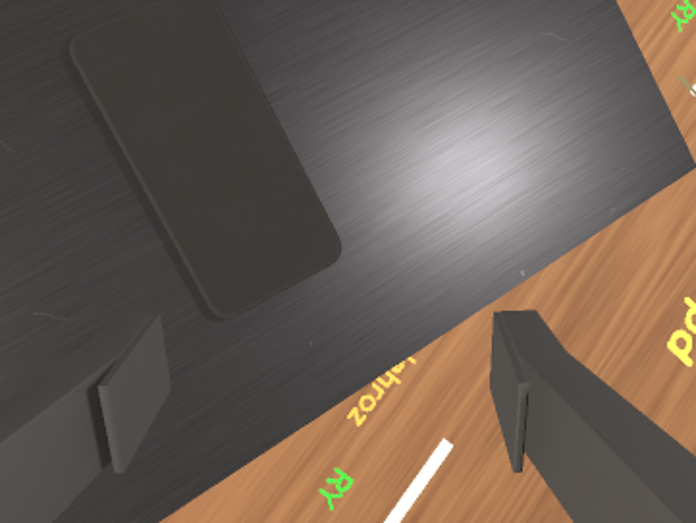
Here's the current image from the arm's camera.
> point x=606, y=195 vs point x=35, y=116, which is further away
point x=606, y=195
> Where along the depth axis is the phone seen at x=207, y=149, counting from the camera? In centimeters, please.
30.2cm
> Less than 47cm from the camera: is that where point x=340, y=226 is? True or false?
true
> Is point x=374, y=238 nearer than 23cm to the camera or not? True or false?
false
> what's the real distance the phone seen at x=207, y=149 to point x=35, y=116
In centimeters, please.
7.6cm
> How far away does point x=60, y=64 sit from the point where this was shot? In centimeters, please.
29.6cm
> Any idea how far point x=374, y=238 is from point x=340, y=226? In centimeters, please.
1.9cm
